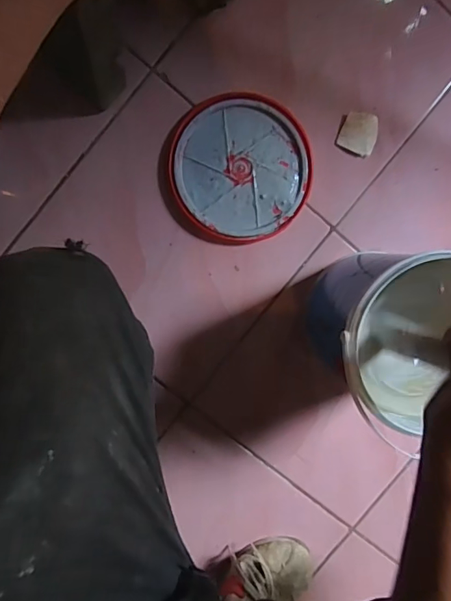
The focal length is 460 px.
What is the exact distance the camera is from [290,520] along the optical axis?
2.139ft

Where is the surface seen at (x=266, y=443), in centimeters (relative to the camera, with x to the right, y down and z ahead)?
(5.6, 19.7, 63.7)

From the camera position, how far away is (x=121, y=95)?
56.2cm

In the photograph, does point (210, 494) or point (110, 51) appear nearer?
point (110, 51)

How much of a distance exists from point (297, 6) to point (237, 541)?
70.1 cm

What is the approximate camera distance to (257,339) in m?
0.62

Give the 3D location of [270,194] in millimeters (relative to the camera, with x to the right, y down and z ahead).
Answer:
(56, -133, 582)

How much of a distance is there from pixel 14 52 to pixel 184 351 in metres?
0.45

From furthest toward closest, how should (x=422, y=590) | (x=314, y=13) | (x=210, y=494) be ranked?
(x=210, y=494) > (x=314, y=13) > (x=422, y=590)

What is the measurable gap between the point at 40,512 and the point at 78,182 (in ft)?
1.31

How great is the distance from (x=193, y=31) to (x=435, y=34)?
30.7 cm

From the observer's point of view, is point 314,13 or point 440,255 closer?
point 440,255

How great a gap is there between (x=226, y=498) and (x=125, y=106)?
1.742 feet

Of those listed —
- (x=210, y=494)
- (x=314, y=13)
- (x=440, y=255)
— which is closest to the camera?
(x=440, y=255)

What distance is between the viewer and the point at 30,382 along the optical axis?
0.31 meters

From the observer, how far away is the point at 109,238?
58.1 cm

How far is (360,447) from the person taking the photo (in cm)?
63.4

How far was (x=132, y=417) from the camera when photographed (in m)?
0.36

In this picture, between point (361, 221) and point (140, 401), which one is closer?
point (140, 401)

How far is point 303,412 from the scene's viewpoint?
2.068 ft

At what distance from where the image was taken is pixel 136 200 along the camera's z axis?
58.1cm

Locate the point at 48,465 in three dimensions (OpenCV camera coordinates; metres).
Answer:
(-0.118, 0.110, 0.308)

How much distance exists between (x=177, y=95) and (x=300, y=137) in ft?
0.53
